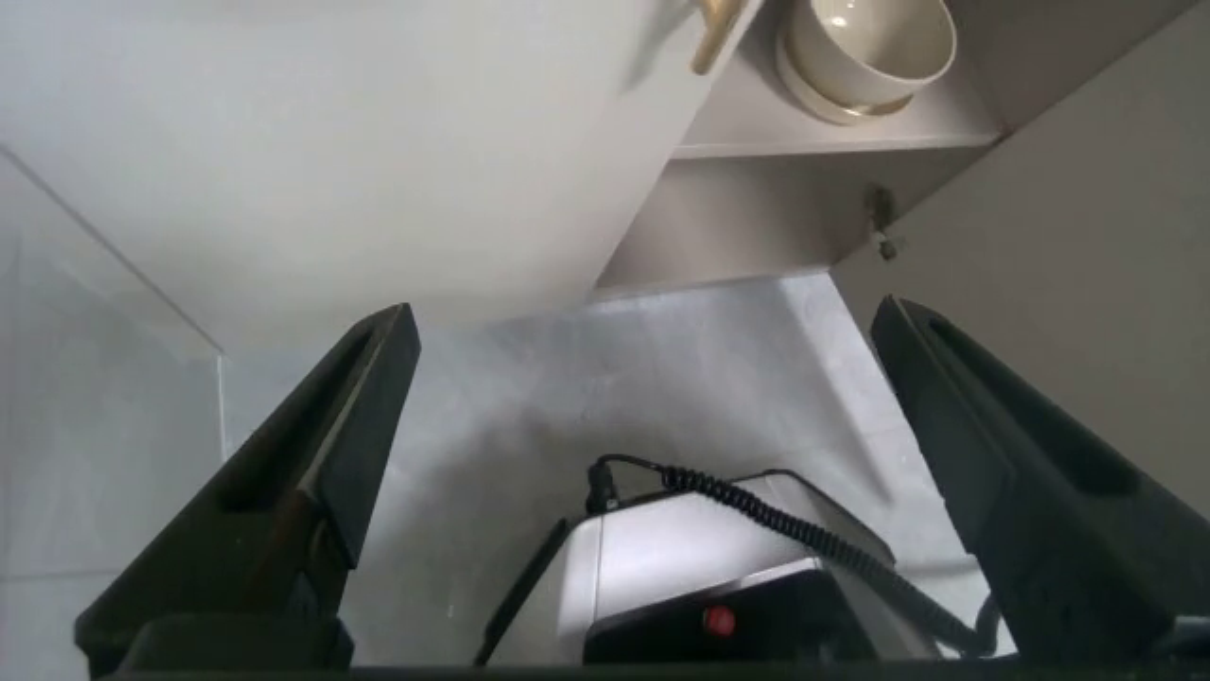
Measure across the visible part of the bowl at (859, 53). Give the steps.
True size ~ 13.6 cm
Edge pixels: (793, 53), (955, 53)
Size in the image = 955 - 793 = 162 px
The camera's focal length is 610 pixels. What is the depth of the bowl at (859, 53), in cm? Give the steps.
Depth = focal length * true size / size in the image = 610 * 13.6 / 162 = 51.2 cm
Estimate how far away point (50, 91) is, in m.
0.266
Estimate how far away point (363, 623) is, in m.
0.688
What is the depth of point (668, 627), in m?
0.542
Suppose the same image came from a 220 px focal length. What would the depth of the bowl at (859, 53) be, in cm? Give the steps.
Depth = focal length * true size / size in the image = 220 * 13.6 / 162 = 18.5 cm
